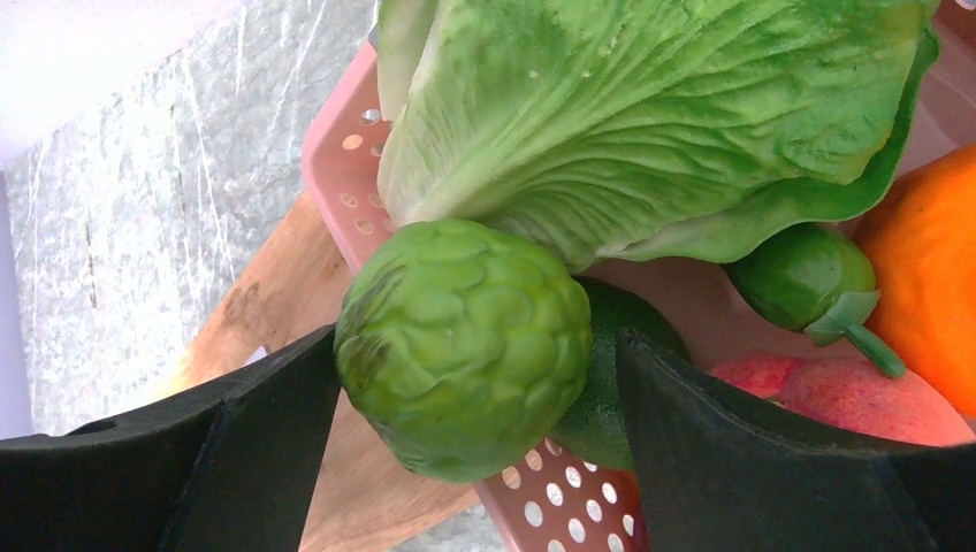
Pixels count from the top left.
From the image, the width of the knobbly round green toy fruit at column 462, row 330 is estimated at 7 cm.
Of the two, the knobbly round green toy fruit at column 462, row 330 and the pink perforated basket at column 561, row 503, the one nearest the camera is the knobbly round green toy fruit.
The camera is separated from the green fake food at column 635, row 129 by 12 cm.
